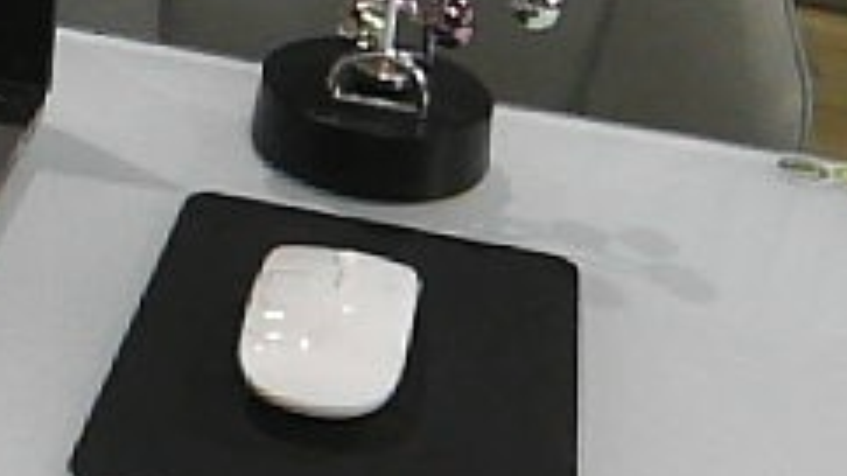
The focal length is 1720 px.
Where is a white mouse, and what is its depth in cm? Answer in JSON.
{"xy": [327, 323], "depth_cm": 60.0}
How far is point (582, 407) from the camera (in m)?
0.634
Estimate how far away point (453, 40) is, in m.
0.753
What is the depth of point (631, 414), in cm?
63.5
